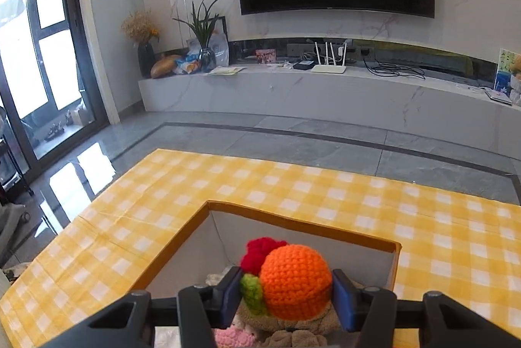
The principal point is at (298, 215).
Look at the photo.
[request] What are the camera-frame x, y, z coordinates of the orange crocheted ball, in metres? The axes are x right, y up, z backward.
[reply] (0.003, -0.028, -0.116)
